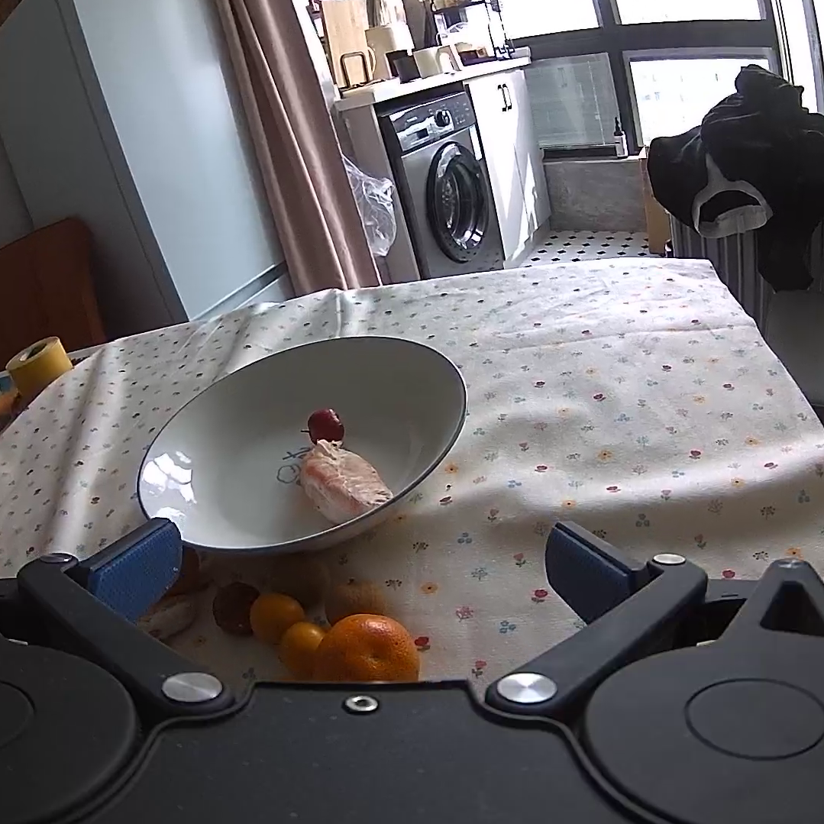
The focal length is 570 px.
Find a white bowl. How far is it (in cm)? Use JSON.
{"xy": [223, 467], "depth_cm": 37.0}
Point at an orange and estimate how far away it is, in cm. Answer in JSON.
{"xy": [363, 646], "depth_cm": 19.6}
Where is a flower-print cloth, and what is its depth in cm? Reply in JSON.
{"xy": [631, 405], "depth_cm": 31.8}
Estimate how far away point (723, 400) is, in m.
0.297
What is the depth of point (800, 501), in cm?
21.2
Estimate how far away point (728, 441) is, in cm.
26.8
